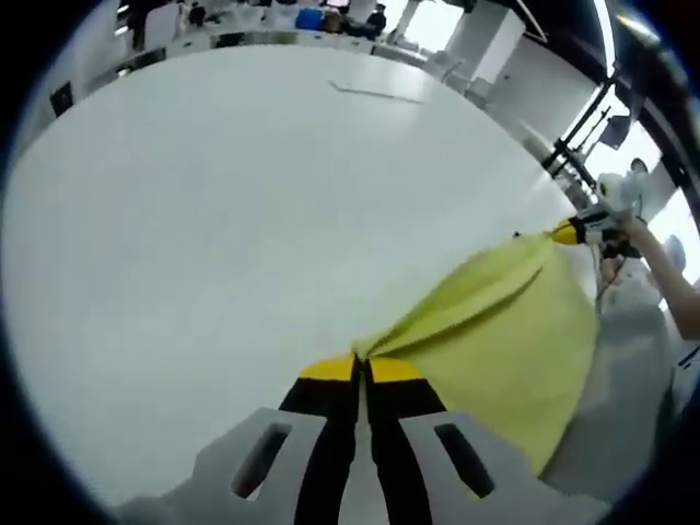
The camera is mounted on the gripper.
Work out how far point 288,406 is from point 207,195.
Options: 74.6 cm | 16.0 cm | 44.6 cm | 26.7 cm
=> 16.0 cm
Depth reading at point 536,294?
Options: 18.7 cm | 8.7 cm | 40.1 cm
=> 18.7 cm
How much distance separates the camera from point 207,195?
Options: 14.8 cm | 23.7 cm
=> 14.8 cm
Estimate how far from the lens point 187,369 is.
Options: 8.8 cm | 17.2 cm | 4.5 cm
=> 8.8 cm
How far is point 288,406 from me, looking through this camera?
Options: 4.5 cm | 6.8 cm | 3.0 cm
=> 6.8 cm
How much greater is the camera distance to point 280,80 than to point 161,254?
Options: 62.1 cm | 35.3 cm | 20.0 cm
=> 20.0 cm
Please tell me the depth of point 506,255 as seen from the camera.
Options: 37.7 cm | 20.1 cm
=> 20.1 cm
